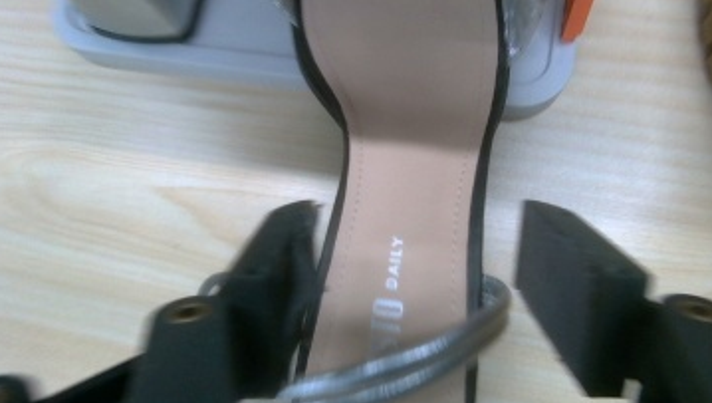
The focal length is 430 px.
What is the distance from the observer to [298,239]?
0.092 metres

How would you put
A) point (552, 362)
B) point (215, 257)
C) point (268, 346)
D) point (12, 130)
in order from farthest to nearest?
point (12, 130) → point (215, 257) → point (552, 362) → point (268, 346)

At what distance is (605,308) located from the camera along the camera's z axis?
0.228 feet

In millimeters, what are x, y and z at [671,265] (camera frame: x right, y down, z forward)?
(123, 25, 161)

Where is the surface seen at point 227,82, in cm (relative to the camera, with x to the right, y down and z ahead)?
(-6.0, -5.6, 20.5)

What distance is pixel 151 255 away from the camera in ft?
0.651

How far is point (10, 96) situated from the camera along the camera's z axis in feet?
0.738

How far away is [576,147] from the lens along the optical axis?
0.173 metres

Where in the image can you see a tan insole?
[405, 193]

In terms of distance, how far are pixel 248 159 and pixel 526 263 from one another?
136 millimetres

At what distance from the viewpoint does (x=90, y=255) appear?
204mm

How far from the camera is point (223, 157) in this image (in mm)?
200

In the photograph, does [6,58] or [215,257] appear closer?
[215,257]

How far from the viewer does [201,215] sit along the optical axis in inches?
7.77

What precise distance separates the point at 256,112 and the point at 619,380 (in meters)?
0.173

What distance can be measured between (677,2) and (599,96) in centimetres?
5.3

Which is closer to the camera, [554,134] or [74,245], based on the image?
[554,134]

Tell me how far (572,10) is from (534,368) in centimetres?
13.9
